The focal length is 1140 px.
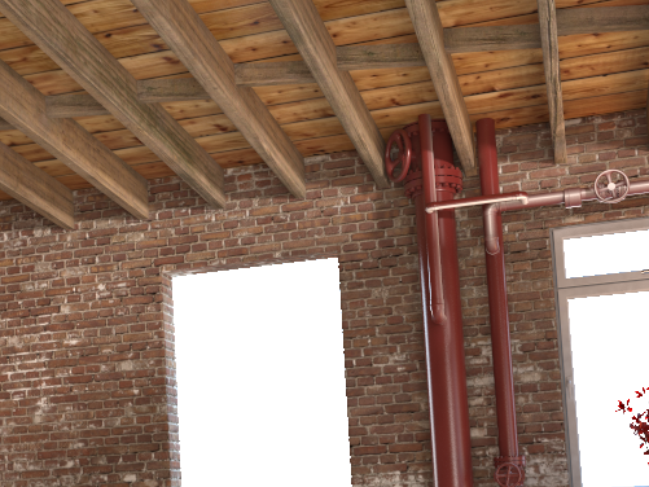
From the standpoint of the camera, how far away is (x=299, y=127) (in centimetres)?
759

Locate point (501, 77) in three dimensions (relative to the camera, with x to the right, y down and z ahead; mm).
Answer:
(1037, -966, 7039)

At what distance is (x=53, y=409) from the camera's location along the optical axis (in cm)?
817

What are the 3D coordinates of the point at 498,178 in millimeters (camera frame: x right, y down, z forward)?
(1110, -407, 7576)

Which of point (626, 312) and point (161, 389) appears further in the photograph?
point (161, 389)

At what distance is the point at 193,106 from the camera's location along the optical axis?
7157mm

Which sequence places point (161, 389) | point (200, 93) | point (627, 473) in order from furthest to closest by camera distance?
point (161, 389), point (627, 473), point (200, 93)

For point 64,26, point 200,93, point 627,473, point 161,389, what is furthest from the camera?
point 161,389

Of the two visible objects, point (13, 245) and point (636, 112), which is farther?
point (13, 245)

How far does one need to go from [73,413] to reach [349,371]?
206 cm

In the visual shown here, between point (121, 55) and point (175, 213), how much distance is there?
201 cm

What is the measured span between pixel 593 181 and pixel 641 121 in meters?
0.48

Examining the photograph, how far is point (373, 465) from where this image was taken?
7568 mm

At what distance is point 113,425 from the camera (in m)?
8.04

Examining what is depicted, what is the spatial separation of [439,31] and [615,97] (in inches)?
70.0

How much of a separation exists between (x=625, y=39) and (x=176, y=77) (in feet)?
8.26

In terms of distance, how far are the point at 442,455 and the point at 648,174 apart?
2.23m

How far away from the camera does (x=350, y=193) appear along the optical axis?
8.00 metres

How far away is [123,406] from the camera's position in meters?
8.05

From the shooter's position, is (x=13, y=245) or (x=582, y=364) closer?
(x=582, y=364)

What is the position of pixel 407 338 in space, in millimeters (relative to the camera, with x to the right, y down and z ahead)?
(556, 640, 7695)

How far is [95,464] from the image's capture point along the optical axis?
26.3ft

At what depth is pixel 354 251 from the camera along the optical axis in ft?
26.0
